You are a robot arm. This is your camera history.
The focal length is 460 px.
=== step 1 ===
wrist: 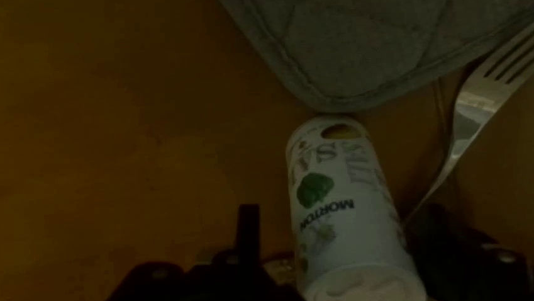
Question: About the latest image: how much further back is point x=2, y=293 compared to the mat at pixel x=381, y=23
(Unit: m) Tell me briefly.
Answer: That's about 0.089 meters.

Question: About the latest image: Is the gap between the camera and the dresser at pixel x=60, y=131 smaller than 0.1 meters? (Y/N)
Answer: N

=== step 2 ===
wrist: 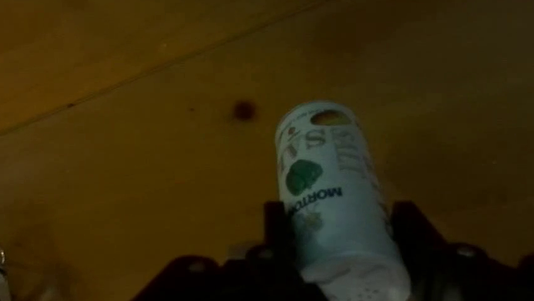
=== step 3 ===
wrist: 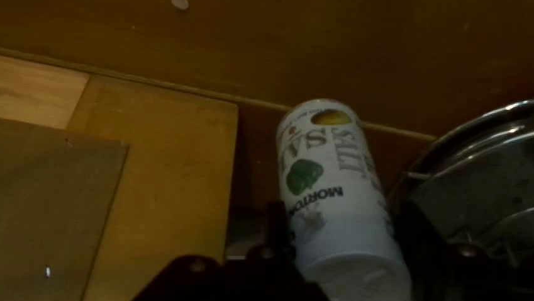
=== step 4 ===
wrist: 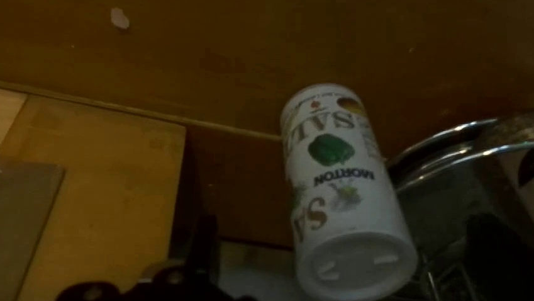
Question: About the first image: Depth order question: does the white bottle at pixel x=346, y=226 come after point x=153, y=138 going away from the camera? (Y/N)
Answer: N

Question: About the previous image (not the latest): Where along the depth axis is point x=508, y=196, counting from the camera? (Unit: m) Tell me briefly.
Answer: I'd say 0.236 meters.

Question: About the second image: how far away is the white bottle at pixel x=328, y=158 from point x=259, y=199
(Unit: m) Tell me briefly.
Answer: Best guess: 0.159 meters.

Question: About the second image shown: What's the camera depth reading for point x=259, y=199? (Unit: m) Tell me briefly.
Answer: The camera is 0.319 meters from point x=259, y=199.

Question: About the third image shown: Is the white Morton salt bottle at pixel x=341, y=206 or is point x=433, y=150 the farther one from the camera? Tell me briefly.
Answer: Farther: point x=433, y=150

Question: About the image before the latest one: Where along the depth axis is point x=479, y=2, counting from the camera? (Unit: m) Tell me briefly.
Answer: Looks like 0.193 meters.

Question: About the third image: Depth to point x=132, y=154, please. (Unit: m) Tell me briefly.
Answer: Around 0.190 meters.

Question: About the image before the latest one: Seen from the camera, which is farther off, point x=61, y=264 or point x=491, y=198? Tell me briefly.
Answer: Point x=491, y=198, it's more distant.

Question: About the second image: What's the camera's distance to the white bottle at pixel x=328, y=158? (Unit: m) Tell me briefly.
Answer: About 0.166 meters from the camera.

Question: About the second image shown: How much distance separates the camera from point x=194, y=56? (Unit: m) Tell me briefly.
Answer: Around 0.269 meters.

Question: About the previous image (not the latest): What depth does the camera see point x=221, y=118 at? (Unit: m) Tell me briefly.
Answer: Point x=221, y=118 sits about 0.218 meters away.

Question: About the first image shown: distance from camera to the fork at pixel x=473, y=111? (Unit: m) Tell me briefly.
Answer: I'd estimate 0.214 meters.

